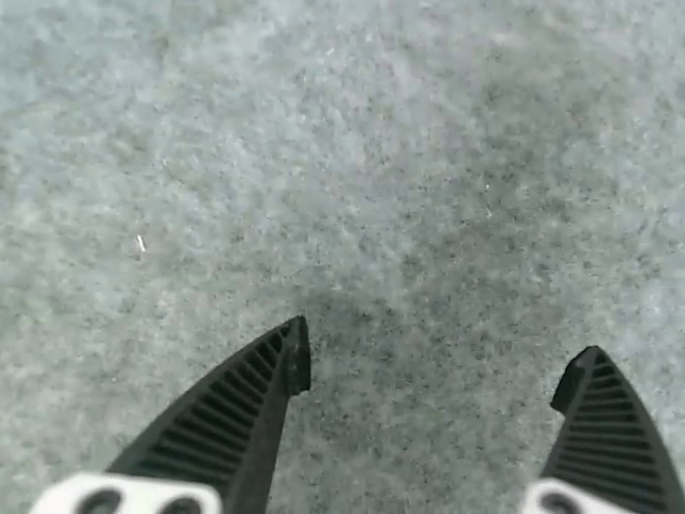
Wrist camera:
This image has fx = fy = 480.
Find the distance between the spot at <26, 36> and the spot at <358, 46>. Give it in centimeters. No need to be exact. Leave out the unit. 11
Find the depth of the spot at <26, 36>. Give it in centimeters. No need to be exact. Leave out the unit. 15
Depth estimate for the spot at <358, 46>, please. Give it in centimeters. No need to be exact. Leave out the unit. 16
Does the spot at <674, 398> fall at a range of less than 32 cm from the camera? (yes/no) yes
